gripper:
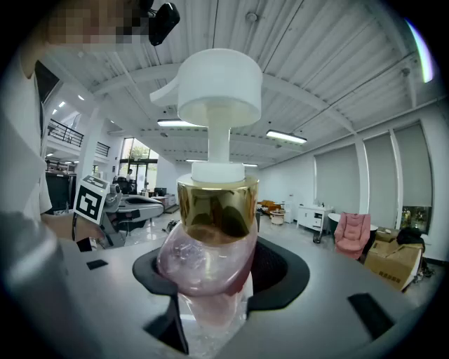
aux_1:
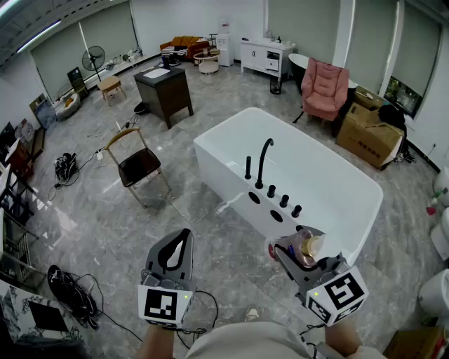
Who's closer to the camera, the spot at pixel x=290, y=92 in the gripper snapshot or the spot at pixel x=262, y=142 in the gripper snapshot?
spot at pixel x=290, y=92 in the gripper snapshot
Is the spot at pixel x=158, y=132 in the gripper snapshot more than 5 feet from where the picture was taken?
yep
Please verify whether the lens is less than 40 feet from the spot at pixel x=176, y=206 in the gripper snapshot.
yep
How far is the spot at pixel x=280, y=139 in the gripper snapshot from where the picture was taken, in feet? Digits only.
10
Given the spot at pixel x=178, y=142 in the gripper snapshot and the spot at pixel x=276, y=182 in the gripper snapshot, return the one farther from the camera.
spot at pixel x=276, y=182 in the gripper snapshot
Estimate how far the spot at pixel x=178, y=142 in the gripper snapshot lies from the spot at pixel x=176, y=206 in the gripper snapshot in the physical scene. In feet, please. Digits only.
11
